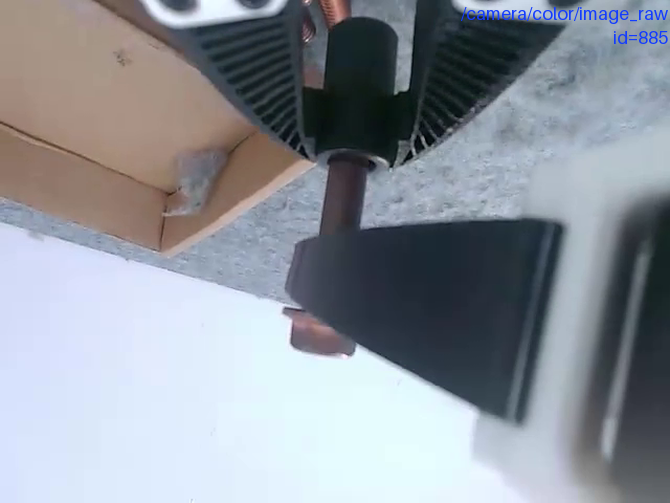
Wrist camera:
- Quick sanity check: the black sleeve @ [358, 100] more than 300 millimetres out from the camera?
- nope
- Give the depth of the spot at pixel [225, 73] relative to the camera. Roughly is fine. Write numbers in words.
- ninety-one millimetres
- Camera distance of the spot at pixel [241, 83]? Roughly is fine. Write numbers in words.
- ninety-three millimetres
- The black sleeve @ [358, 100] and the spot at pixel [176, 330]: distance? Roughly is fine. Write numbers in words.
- three hundred ninety-six millimetres
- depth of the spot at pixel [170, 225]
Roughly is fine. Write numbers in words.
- three hundred seventeen millimetres
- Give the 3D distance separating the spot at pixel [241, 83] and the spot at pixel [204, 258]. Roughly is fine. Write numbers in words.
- three hundred fifty-seven millimetres
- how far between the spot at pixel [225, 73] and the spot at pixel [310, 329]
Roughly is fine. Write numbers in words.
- fifty-nine millimetres
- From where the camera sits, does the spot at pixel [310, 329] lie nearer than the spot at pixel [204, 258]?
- yep
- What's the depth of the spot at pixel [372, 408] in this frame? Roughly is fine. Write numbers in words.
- five hundred twenty-five millimetres
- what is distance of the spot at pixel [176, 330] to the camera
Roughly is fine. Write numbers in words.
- four hundred sixty millimetres
